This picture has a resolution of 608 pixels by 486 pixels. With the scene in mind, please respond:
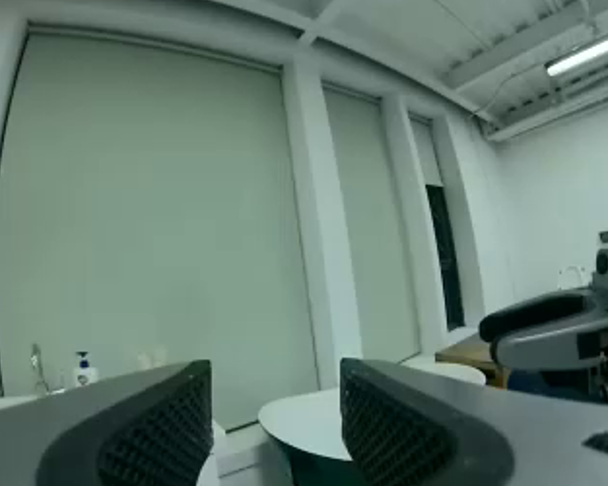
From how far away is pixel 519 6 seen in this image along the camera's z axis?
67.68 inches

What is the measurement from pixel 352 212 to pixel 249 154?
82.1 cm

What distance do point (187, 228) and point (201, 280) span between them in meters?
0.27

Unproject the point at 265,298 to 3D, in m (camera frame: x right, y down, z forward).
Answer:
(-0.212, 0.308, 1.601)

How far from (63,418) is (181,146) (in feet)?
5.19

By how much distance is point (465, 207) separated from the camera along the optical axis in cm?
276.7

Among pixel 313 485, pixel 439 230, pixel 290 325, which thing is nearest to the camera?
pixel 313 485

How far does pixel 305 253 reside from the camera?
1772 millimetres

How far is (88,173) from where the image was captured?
1125mm

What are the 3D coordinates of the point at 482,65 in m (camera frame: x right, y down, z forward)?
(1.781, -1.689, 2.366)

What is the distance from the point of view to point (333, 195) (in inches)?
69.00

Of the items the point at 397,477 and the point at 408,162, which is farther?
the point at 408,162

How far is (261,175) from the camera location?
169.3 centimetres

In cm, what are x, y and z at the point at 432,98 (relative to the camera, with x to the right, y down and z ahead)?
(136.0, -148.1, 274.7)

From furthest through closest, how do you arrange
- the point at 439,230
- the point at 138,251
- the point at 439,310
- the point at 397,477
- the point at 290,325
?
1. the point at 439,230
2. the point at 439,310
3. the point at 290,325
4. the point at 138,251
5. the point at 397,477

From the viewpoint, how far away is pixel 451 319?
2.66 m

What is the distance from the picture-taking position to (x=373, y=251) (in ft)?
6.92

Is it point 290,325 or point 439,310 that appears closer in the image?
point 290,325

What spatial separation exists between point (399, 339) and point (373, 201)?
105.4cm

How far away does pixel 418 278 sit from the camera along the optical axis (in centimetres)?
228.5

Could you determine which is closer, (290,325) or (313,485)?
(313,485)

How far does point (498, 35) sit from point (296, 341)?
309.2cm

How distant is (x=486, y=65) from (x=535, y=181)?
1.81m
